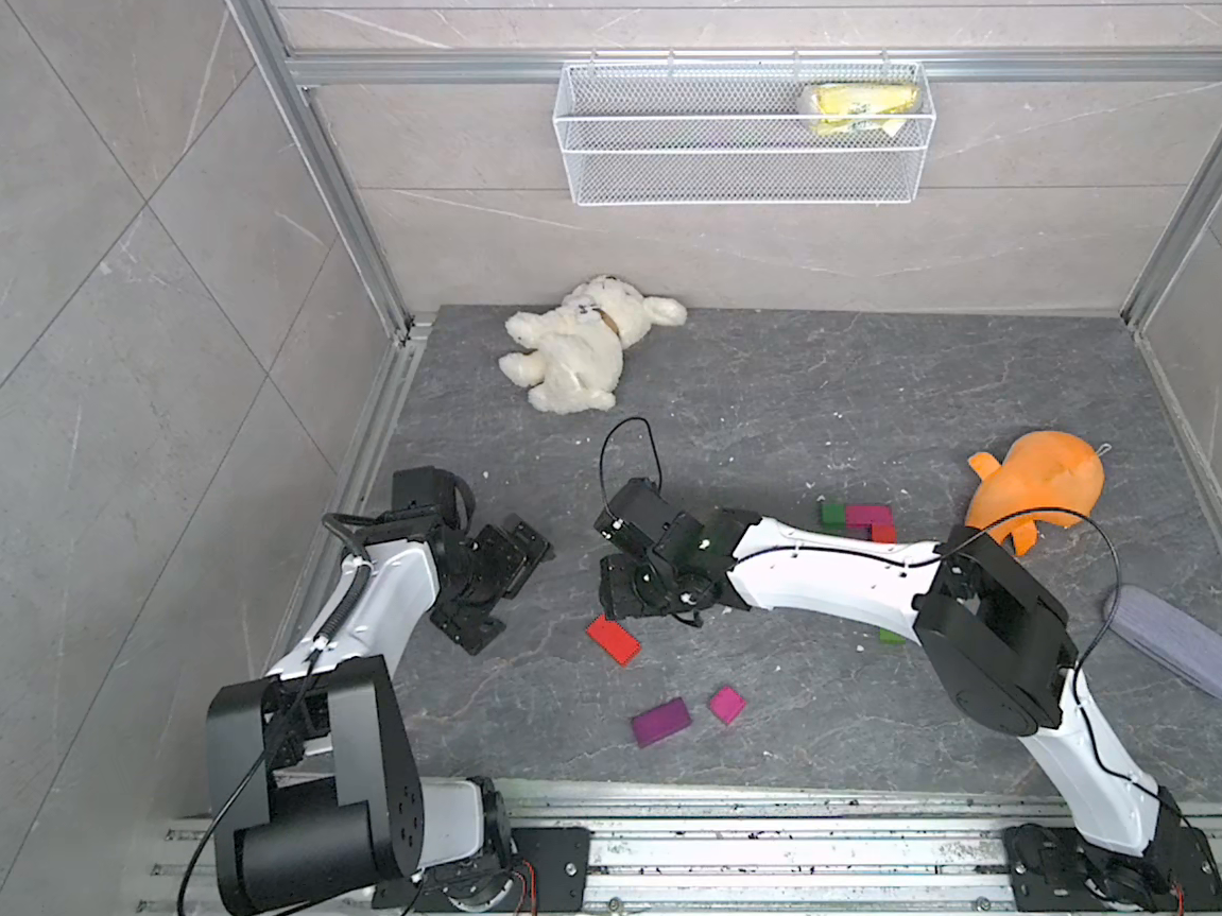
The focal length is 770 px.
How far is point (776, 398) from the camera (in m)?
1.13
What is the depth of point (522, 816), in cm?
80.3
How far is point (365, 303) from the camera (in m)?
1.21
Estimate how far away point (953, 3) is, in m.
0.89
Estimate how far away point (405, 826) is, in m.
0.45
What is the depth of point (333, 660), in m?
0.47
